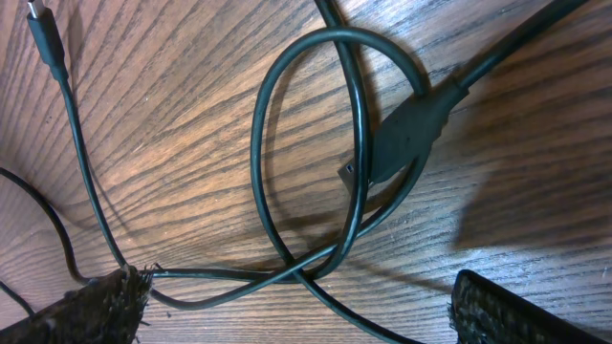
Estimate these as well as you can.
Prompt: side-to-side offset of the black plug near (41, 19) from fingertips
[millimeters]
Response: My estimate is 114 millimeters left.

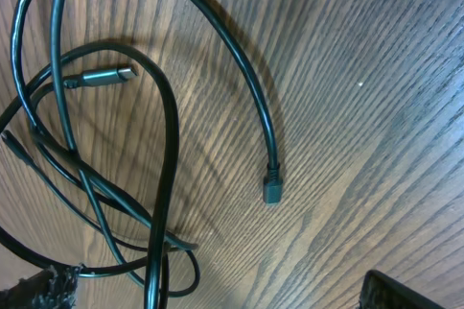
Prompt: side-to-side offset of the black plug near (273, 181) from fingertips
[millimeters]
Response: My estimate is 29 millimeters right.

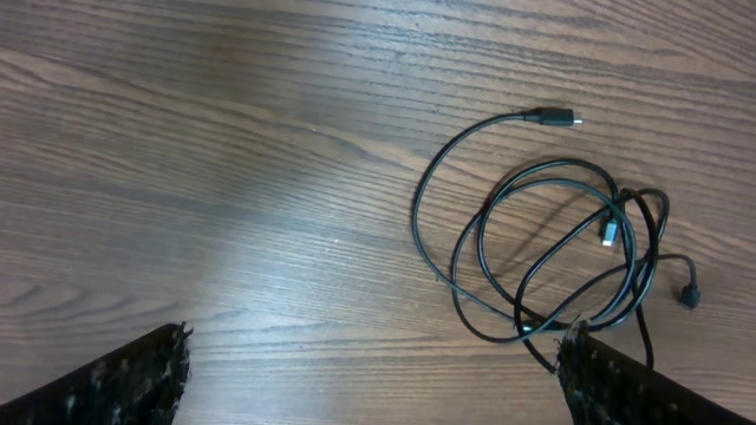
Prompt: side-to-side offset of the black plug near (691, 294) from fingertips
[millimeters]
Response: My estimate is 300 millimeters right.

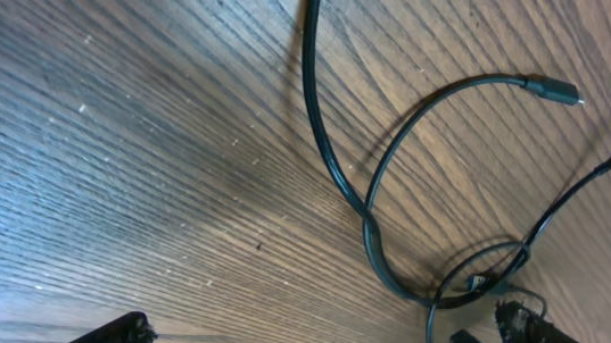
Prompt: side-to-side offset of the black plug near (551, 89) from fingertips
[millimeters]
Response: My estimate is 121 millimeters right.

